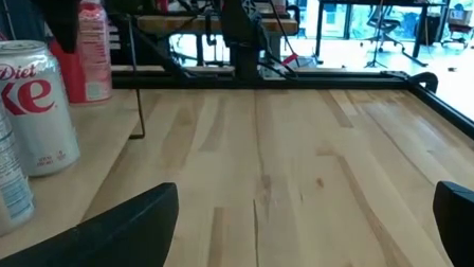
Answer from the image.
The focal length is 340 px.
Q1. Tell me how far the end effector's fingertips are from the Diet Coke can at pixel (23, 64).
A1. 30.4 cm.

